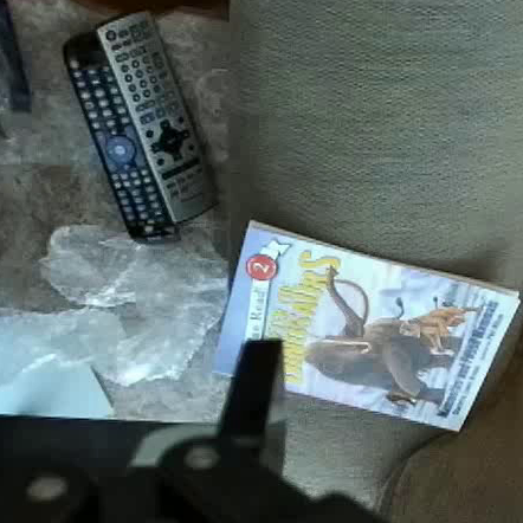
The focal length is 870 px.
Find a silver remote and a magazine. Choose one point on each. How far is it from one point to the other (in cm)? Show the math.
Silver remote: at (130, 34), depth ≈ 73.9 cm
Magazine: at (387, 328), depth ≈ 74.7 cm
Gap in the image plane ≈ 33.3 cm
Depth gap = 74.7 - 73.9 = 0.8 cm
Straight-line distance = sqrt(gap in the image plane^2 + depth gap^2) = sqrt(33.3^2 + 0.8^2) = 33.3 cm
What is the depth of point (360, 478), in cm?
85.8
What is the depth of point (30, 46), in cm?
78.0
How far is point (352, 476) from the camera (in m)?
0.859
